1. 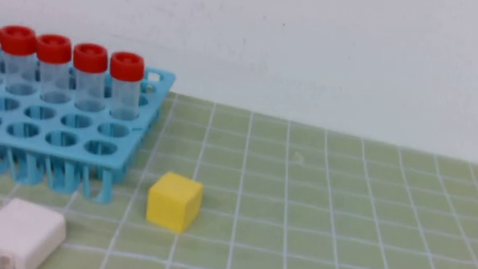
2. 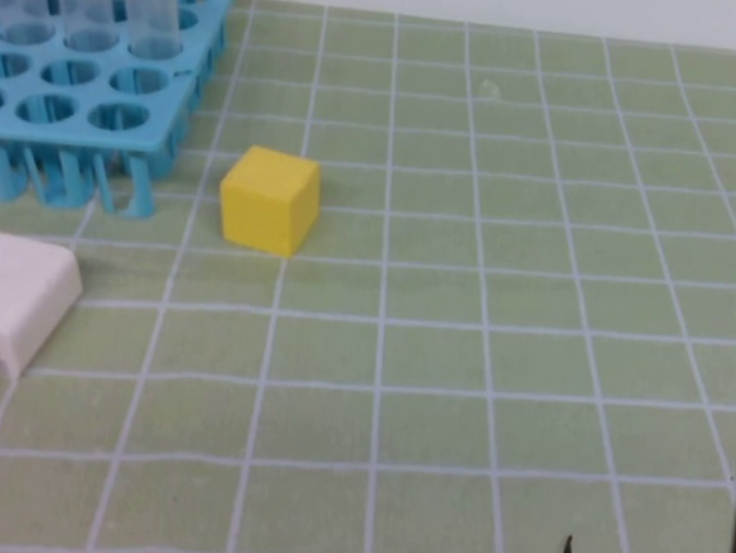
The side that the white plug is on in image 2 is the left.
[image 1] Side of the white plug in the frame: left.
